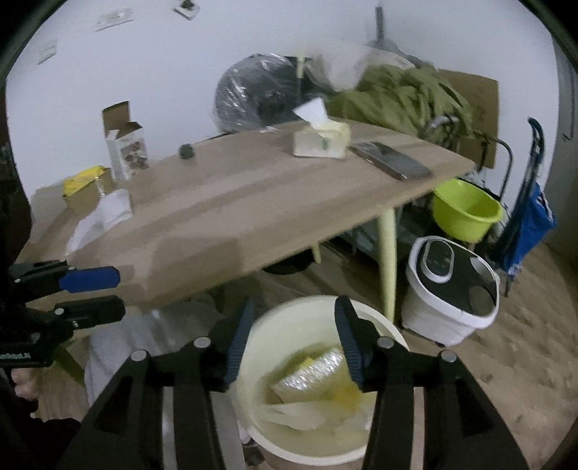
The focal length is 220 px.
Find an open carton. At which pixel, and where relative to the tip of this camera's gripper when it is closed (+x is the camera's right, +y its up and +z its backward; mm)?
[126, 152], offset (-434, 268, -294)

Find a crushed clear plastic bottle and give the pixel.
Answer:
[311, 372]

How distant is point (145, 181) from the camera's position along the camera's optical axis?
0.421 meters

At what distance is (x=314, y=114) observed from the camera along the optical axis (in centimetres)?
36.3

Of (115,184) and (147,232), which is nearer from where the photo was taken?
(147,232)

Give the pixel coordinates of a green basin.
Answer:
[466, 210]

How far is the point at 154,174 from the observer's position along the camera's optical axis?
0.451 meters

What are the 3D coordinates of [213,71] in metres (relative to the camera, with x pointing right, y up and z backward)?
(-0.337, 0.720, -0.693)

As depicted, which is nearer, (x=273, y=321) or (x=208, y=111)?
(x=273, y=321)

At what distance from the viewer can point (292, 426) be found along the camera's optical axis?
215 millimetres

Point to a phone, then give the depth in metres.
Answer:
(392, 161), 0.323 metres

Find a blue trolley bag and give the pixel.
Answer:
(535, 217)

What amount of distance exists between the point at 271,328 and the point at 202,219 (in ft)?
0.563

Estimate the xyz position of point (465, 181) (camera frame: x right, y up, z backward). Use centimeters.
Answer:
(92.0, 31.7, -87.8)

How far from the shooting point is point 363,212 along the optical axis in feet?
0.791

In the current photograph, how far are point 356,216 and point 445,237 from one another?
931mm

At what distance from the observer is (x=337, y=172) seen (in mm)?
321

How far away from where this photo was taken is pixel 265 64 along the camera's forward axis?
71.3 cm

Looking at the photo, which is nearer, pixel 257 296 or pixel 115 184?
pixel 115 184

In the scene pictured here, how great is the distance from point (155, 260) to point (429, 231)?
1237mm

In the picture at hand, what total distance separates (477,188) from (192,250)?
125.4 centimetres

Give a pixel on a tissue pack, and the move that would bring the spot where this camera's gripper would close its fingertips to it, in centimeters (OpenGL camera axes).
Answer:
(322, 141), offset (5.0, 21.0, -22.8)

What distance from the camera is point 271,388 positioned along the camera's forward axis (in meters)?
0.314
